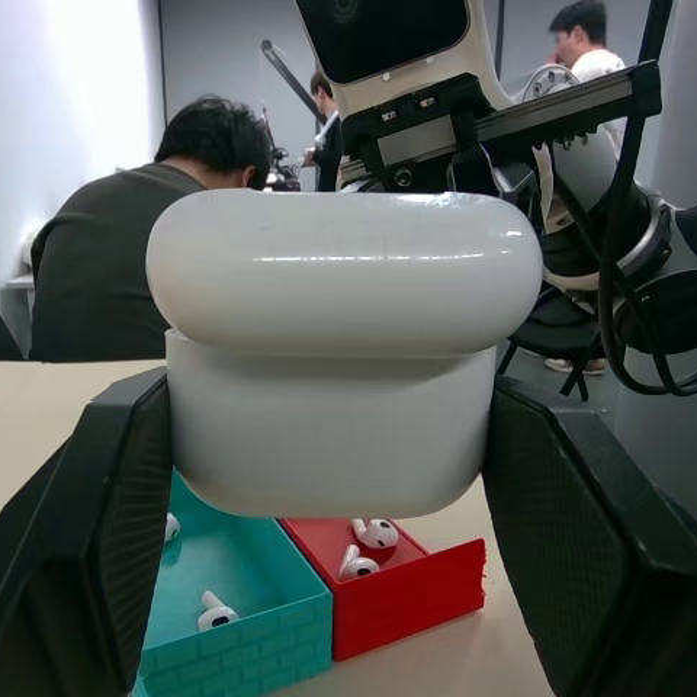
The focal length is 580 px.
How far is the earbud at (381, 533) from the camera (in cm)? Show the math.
True size ≈ 2.3 cm
Endpoints: (355, 533), (397, 533)
Apparent size = 397 - 355 = 42 px
Distance from the camera = focal length · true size / apparent size = 580 · 2.3 / 42 = 31.8 cm
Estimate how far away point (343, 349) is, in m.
0.079
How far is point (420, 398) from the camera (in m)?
0.085
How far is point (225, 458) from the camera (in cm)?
8.8
